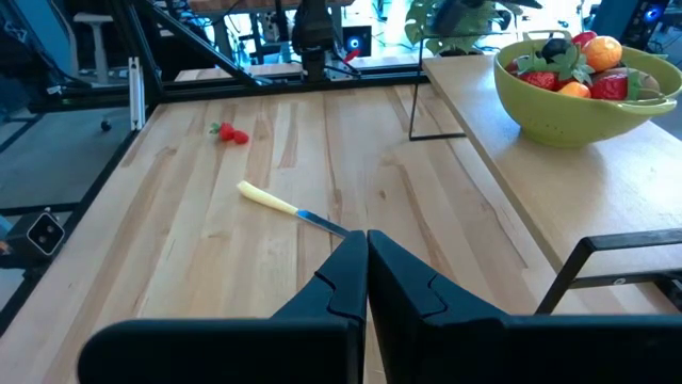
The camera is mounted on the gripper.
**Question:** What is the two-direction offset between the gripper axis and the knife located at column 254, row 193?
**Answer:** 137 millimeters left, 128 millimeters down

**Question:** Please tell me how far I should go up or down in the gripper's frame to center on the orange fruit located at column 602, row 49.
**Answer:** 66 millimeters up

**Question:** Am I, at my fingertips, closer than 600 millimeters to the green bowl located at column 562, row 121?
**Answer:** yep

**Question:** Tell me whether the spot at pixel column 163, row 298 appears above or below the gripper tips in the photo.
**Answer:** below

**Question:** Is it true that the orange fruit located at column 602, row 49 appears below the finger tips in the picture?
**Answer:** nope

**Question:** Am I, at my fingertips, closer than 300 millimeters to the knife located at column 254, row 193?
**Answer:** nope

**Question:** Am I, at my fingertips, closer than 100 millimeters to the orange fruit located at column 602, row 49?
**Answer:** nope

